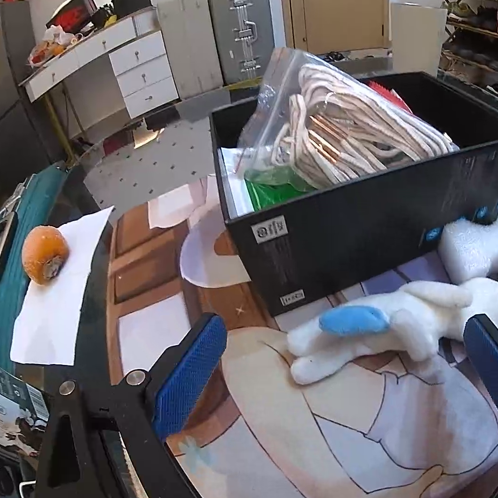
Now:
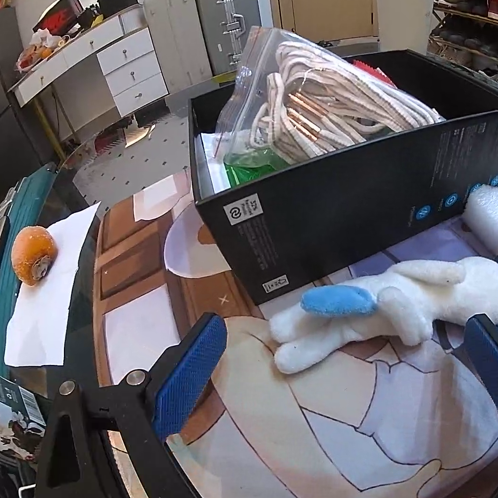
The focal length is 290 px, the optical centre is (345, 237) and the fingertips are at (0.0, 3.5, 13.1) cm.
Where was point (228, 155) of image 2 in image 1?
[249, 172]
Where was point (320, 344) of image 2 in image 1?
[334, 358]
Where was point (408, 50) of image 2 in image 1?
[423, 72]
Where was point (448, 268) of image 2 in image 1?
[456, 293]
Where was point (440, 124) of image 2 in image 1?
[454, 153]
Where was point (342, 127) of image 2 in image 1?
[360, 151]
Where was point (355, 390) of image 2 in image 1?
[365, 399]
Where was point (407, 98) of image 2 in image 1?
[423, 125]
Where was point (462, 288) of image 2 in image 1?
[469, 311]
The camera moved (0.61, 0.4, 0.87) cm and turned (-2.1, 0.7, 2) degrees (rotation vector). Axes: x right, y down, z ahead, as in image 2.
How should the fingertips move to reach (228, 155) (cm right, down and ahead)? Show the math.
Same point in image 1: (249, 172)
Lens distortion: too large to triangulate
Estimated depth ≈ 14.3 cm
Right of the camera ≈ -6.3 cm
Down from the camera ≈ -4.4 cm
Offset = (right, down, depth) − fingertips = (-6.3, -4.4, 14.3) − (0.0, 3.5, 13.1) = (-6.3, -7.9, 1.2) cm
Between the fingers? no
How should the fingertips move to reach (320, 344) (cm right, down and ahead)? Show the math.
Same point in image 1: (334, 358)
Lens distortion: small
Without the rotation = (334, 358) rotated by (2.1, -0.7, -2) degrees = (335, 346)
Disparity in x = 335 − 320 = 15 px
Pixels from centre = 335 − 345 = -10 px
Depth = (focal length × move right − pixels from centre × move ahead) / disparity = (290 × 0.61 − (-10) × 0.87) / 15 = (176.9 − (-8.7)) / 15 = 185.6 / 15 = 12.4 cm
Right of the camera ≈ -1.1 cm
Down from the camera ≈ 4.8 cm
Offset = (right, down, depth) − fingertips = (-1.1, 4.8, 12.4) − (0.0, 3.5, 13.1) = (-1.1, 1.3, -0.7) cm
Between the fingers? maybe
